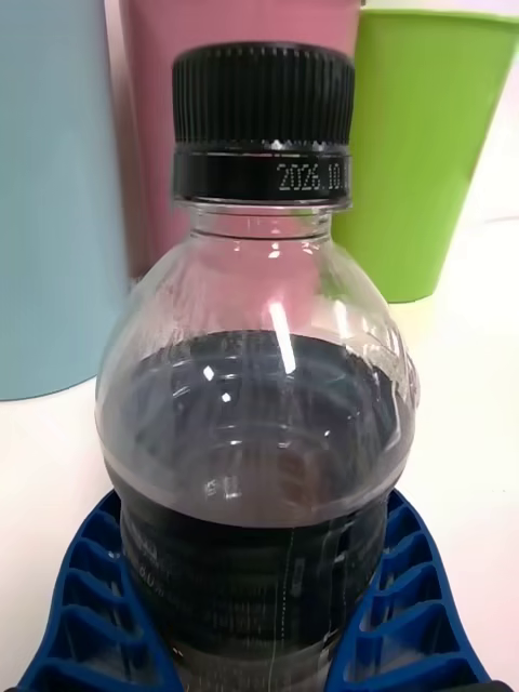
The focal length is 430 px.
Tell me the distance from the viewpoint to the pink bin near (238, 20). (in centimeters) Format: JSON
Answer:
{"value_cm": 22.6}
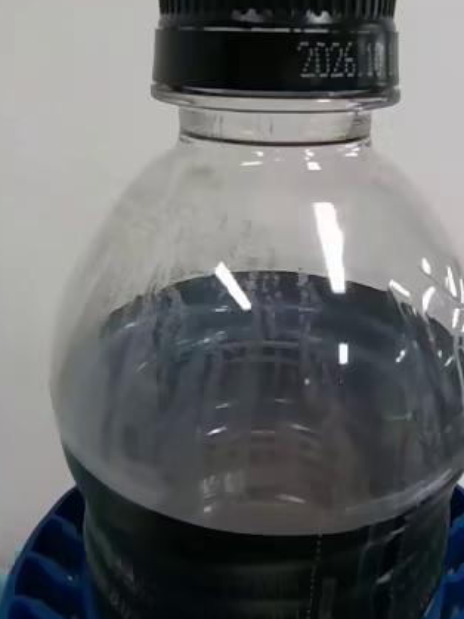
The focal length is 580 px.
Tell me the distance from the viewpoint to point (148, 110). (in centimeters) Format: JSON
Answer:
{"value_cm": 32.3}
